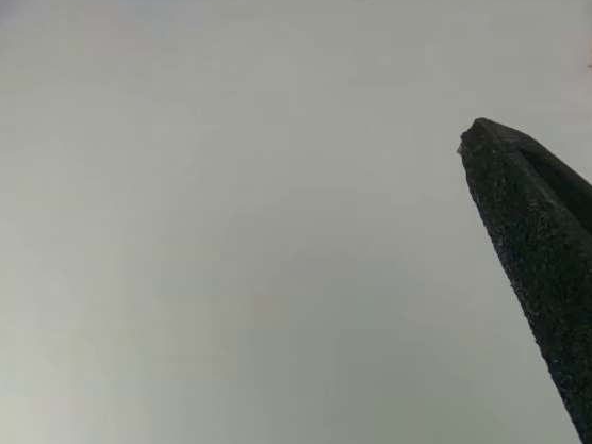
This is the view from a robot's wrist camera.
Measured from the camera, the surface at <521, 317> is 393 mm away.
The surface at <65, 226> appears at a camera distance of 385 mm.
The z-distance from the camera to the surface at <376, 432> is 342 mm.
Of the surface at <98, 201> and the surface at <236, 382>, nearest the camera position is the surface at <236, 382>.
